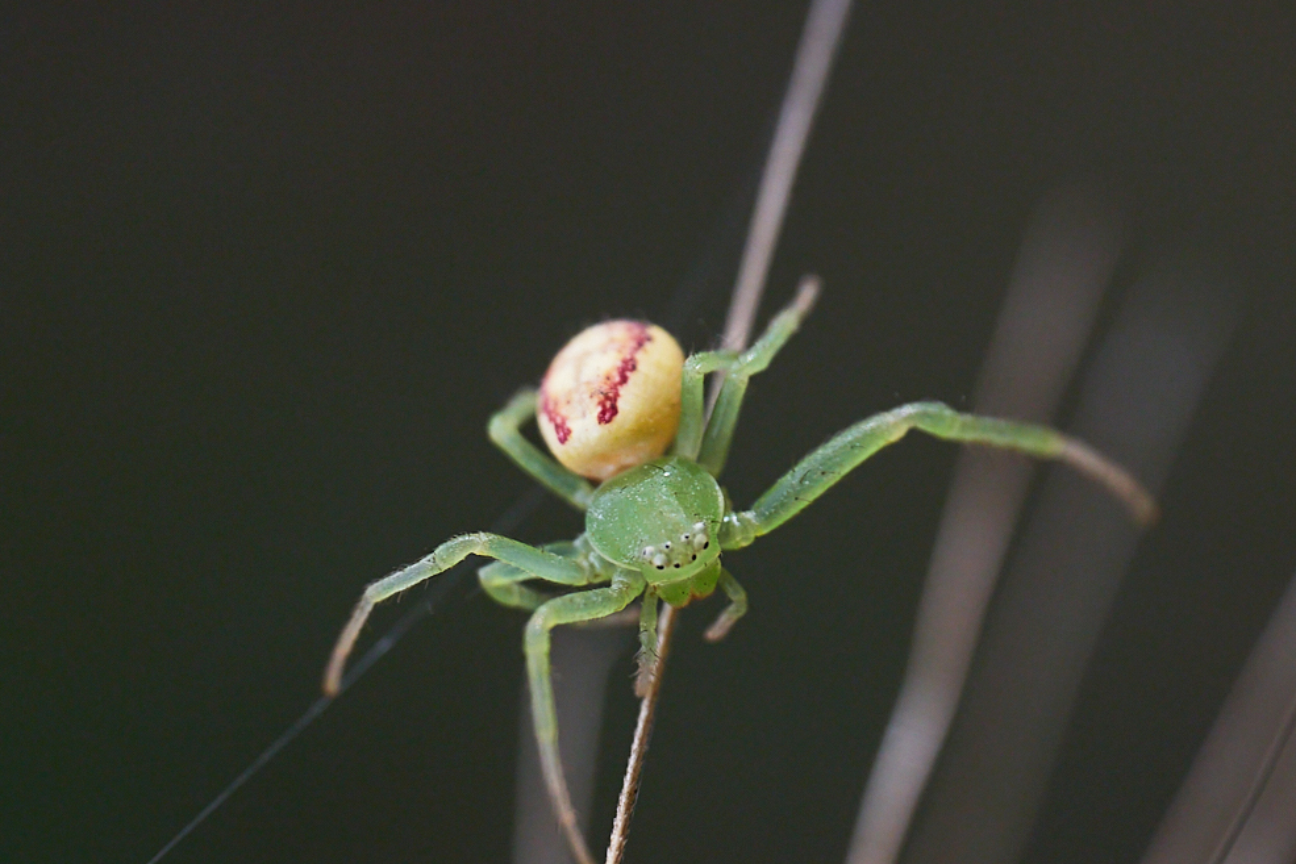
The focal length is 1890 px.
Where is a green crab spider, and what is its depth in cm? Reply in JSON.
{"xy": [667, 493], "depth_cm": 3.7}
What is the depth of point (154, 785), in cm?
5.0
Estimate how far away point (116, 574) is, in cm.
5.2
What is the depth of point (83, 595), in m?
0.051
